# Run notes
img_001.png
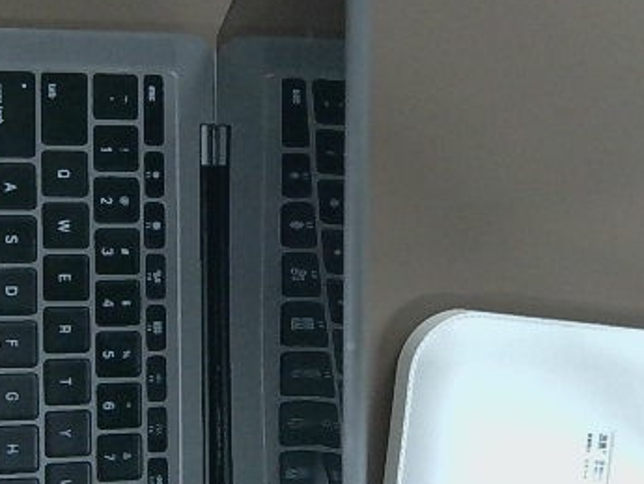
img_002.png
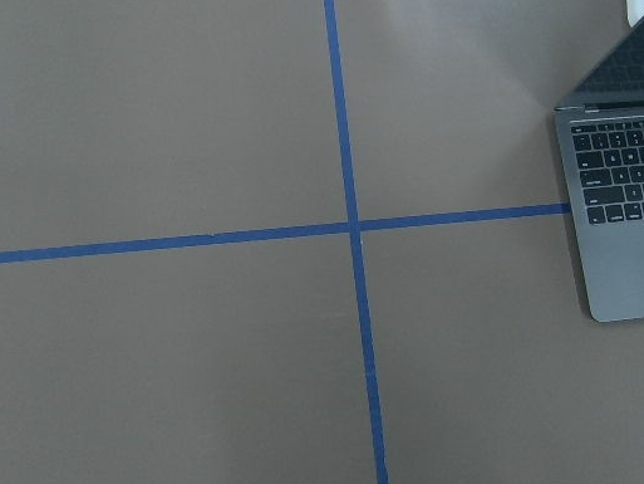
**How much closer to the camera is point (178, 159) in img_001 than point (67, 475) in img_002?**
17.5 cm

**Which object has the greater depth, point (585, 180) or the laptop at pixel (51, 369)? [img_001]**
Point (585, 180)

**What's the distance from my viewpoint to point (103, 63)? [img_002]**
~56.2 cm

